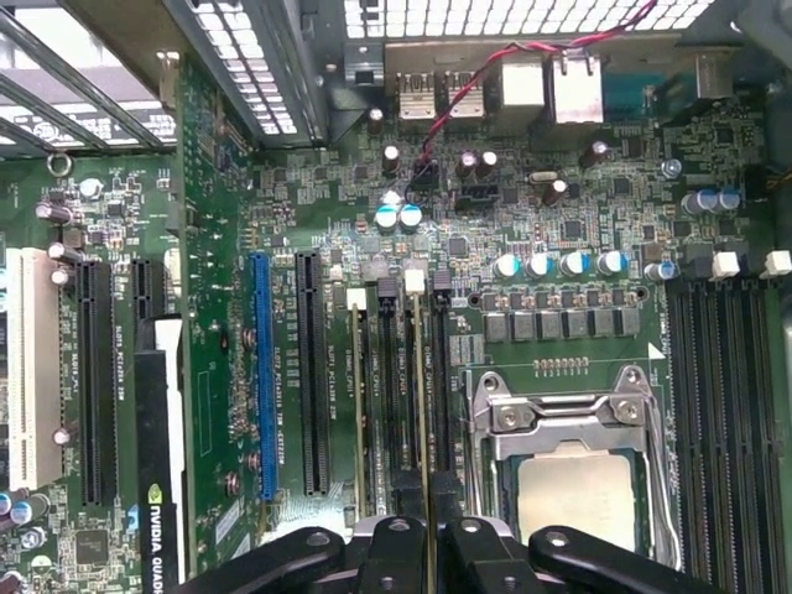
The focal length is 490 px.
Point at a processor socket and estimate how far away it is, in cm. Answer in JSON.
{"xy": [576, 484], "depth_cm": 18.2}
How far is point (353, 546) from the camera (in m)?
0.11
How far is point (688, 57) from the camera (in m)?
0.17
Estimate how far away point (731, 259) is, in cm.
17.7
